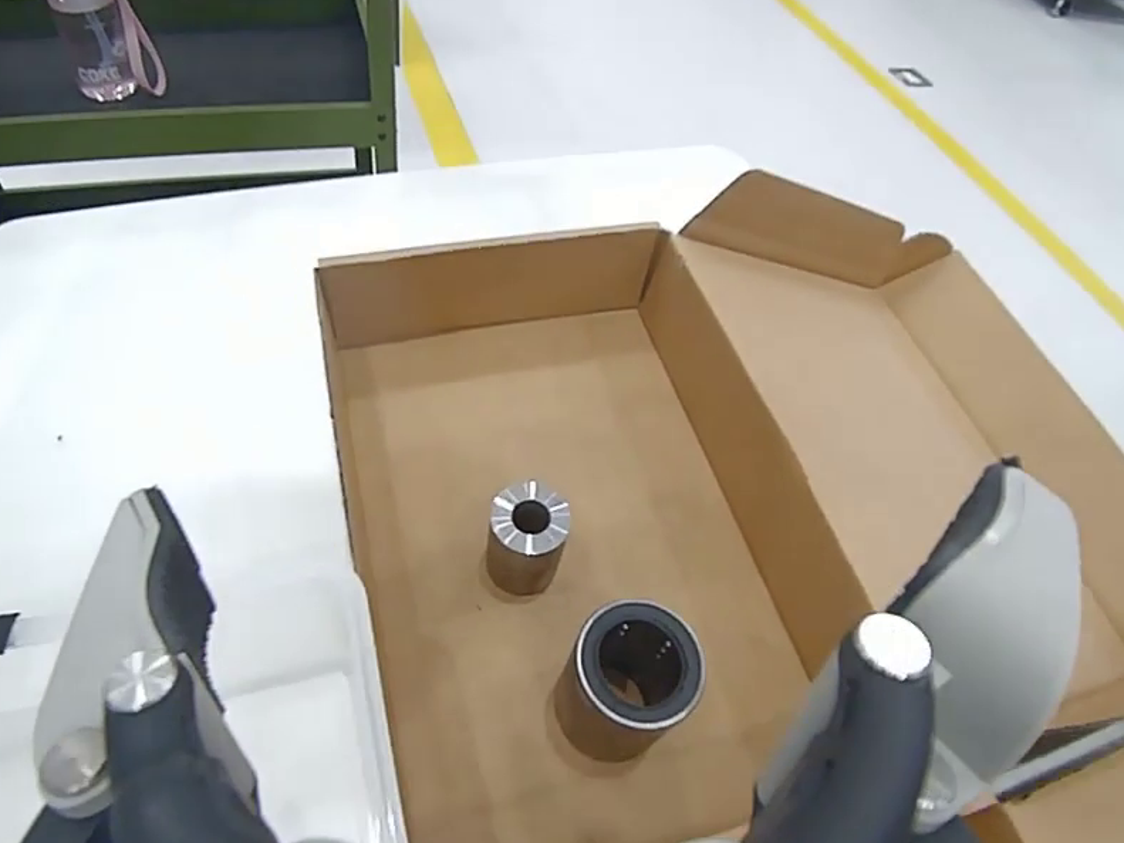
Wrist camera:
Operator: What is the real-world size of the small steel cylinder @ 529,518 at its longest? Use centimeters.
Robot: around 5.8 centimetres
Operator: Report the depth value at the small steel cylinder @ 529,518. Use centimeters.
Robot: around 32.2 centimetres
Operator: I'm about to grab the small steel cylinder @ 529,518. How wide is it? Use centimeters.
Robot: around 3.5 centimetres
